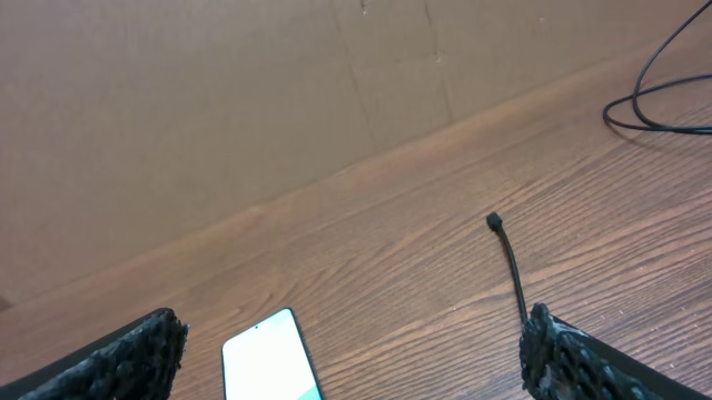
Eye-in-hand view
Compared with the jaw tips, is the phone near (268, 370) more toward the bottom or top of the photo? Bottom.
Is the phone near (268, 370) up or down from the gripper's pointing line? Down.
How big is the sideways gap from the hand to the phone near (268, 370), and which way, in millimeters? Left 73 millimeters.
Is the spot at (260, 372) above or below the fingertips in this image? Below.
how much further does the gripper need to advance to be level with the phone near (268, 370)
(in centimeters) About 13.6 centimeters.
